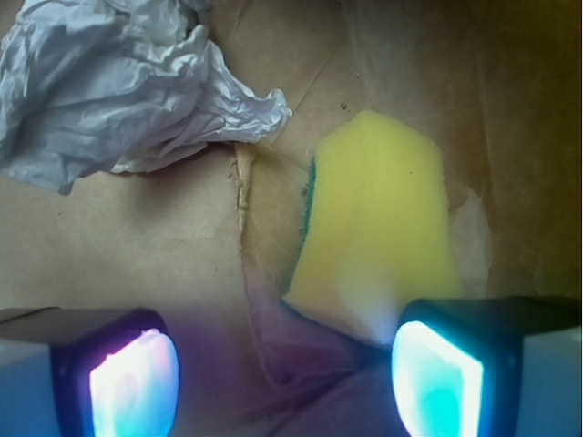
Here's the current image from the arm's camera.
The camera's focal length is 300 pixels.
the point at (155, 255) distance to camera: 0.086m
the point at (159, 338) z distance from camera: 0.072m
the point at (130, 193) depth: 0.086m
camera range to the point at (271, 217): 0.092m
